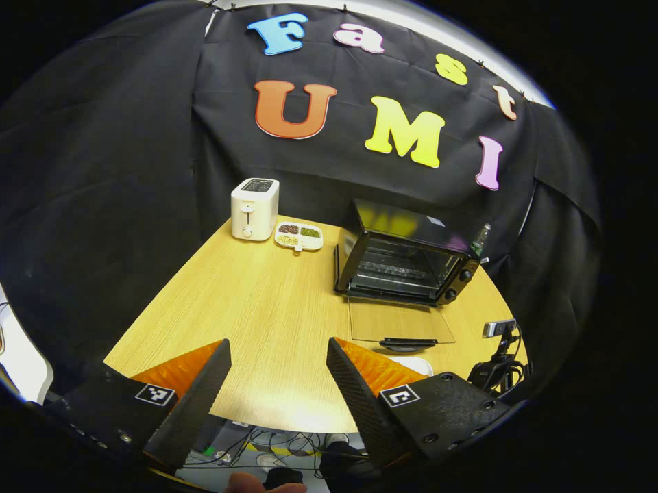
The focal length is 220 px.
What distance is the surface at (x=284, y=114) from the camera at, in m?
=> 0.720 metres
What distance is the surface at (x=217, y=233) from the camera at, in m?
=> 0.626 metres
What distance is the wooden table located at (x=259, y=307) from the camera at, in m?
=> 0.425 metres
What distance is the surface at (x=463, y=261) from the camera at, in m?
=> 0.470 metres
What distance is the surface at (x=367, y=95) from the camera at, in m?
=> 0.706 metres
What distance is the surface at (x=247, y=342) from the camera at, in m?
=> 0.343 metres
